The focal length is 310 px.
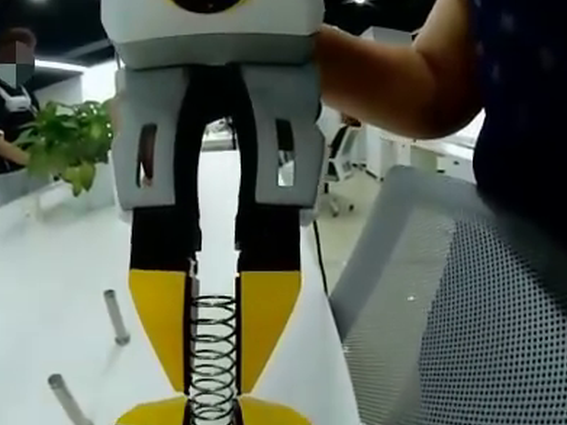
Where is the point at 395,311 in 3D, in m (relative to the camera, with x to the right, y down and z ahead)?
(0.109, 0.088, 0.268)

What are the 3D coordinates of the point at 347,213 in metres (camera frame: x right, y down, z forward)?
(0.727, 0.004, 3.439)

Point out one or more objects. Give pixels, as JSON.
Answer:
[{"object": "spring", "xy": [215, 360]}, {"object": "mesh chair", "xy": [486, 374]}]

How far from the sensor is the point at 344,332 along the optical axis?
317mm

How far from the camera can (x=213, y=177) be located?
104.2cm

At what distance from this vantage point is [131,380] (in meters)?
0.203

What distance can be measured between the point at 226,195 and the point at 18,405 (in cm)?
68.9

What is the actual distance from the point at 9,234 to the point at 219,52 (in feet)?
2.618

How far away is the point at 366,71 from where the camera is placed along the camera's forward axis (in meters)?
0.246

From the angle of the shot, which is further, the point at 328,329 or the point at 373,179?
the point at 373,179

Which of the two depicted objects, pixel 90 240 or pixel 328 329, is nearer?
pixel 328 329

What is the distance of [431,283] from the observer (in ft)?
0.779

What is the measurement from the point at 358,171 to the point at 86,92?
4827 mm

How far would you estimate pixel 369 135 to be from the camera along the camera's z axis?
4757 millimetres

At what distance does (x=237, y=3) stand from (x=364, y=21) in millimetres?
5434

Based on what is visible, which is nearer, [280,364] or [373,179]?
[280,364]

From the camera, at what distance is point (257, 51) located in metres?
0.109

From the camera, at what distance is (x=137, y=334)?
0.262 m
